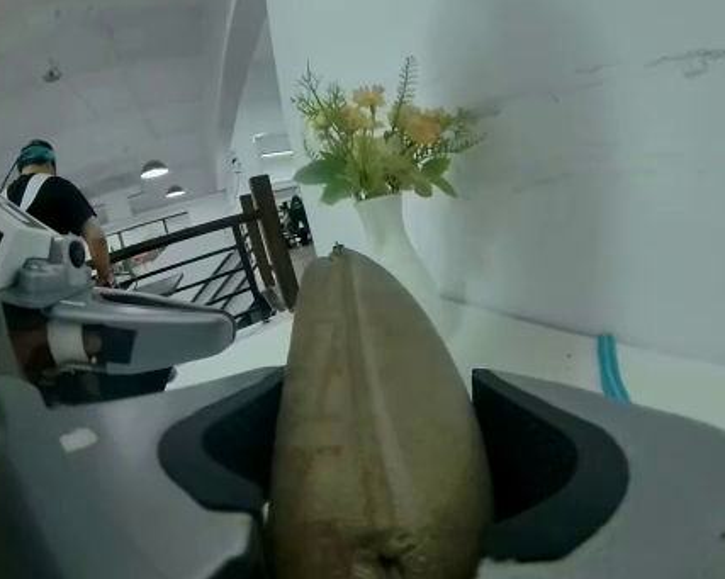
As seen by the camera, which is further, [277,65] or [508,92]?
[277,65]

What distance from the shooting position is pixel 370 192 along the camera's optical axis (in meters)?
0.251

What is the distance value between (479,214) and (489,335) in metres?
0.160

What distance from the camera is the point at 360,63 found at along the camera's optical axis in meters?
0.367

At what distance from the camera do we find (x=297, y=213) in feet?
15.993

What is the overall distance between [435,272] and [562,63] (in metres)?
0.342

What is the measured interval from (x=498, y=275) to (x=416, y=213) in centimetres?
17.1

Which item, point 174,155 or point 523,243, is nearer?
point 523,243

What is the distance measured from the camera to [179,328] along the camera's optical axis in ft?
0.422

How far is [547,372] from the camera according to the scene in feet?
0.728

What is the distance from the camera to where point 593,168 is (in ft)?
0.567

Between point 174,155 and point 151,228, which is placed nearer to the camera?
point 174,155

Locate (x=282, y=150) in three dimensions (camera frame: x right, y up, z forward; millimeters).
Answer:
(-1523, 2519, 4220)

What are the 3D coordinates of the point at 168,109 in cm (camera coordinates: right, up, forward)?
(-345.4, 294.0, 323.0)

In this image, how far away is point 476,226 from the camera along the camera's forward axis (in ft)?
1.060

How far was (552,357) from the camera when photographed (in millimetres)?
235

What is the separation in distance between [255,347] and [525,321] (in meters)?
0.426

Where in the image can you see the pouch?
[372,459]
